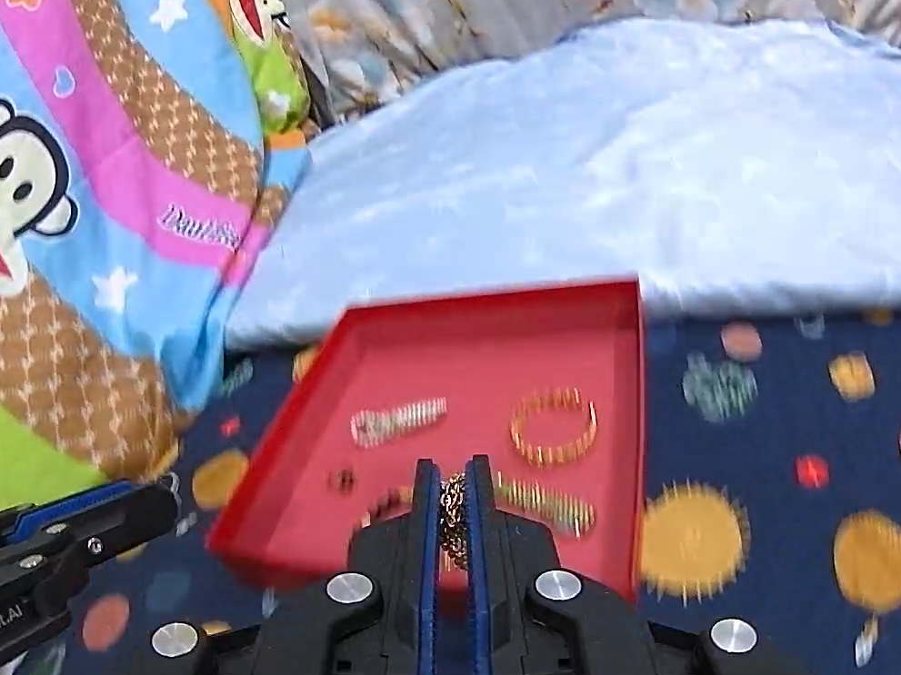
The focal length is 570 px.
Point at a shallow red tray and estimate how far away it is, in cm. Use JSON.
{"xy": [478, 353], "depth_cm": 44.5}
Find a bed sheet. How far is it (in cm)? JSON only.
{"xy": [877, 427], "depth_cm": 27.7}
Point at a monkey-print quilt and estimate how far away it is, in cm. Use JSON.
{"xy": [14, 112], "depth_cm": 45.6}
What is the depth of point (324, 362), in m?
0.431
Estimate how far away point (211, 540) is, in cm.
29.7
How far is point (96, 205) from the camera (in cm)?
55.9
